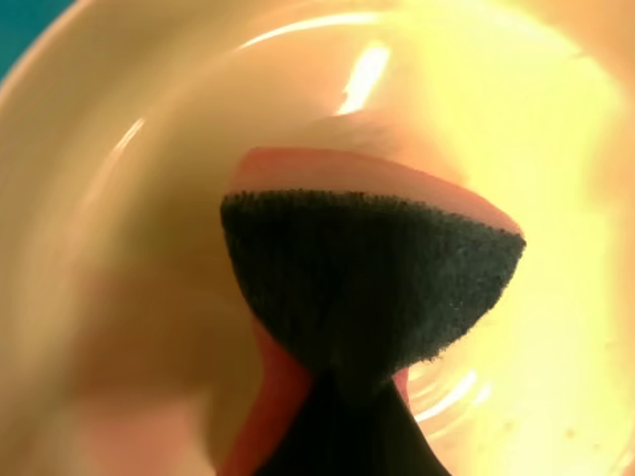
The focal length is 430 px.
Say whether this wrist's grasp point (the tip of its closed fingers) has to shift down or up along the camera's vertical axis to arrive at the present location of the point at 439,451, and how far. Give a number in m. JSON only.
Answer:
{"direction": "down", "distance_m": 0.022}

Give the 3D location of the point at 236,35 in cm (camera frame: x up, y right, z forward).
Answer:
(4.3, -1.7, 9.3)

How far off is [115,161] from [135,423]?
6.1 centimetres

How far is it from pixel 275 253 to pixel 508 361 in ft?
0.230

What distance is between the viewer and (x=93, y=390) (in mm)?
102

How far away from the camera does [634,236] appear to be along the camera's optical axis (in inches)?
4.11

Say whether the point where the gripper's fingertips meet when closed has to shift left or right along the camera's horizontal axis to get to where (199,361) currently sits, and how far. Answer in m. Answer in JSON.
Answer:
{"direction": "left", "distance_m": 0.034}

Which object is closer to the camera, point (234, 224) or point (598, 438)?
point (234, 224)

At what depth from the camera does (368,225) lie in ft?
0.249

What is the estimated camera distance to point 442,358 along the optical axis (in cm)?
10.7

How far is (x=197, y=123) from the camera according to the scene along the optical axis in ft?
0.314

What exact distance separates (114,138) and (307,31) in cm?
4.7

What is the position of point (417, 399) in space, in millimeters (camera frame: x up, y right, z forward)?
(-42, 26, 108)

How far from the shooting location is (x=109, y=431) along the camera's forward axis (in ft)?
0.343

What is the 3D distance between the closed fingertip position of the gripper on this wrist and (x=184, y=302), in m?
0.042

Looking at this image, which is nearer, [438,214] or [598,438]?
[438,214]

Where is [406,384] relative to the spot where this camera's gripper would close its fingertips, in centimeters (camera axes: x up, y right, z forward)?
(-0.3, 1.6, 1.1)

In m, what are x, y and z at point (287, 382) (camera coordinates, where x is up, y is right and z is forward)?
(-0.033, -0.007, 0.098)

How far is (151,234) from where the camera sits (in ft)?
0.323

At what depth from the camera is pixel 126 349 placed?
0.102 metres

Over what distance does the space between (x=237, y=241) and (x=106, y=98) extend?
0.042 m

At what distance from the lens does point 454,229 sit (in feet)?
0.256

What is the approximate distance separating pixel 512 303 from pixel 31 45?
12.3 centimetres

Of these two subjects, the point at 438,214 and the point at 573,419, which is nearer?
the point at 438,214
